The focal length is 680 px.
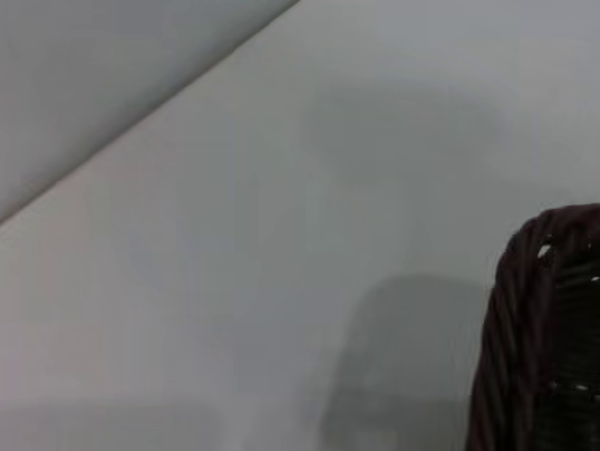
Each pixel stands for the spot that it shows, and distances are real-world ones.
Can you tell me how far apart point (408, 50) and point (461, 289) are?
0.503 feet

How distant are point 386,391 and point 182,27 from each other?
21.0cm

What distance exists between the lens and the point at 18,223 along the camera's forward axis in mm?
338

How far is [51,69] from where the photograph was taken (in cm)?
30.4

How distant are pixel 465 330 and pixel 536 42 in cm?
19.2

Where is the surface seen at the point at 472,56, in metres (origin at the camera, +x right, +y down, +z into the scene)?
(0.101, -0.099, 0.402)

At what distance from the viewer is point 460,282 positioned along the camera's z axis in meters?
0.330

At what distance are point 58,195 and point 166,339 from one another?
0.312ft

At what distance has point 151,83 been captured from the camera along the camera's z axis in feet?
1.208

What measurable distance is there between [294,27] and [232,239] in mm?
142

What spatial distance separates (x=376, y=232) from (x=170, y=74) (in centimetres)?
14.4

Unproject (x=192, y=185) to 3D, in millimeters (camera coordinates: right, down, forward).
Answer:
(-56, -21, 356)

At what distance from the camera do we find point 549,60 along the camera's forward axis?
401 millimetres

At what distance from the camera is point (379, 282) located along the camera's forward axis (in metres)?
0.330

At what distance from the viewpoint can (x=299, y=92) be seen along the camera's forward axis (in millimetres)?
386

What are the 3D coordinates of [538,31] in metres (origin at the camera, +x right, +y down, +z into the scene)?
(0.142, -0.116, 0.413)

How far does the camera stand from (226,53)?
16.05 inches

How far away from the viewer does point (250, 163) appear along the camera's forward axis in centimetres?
36.4
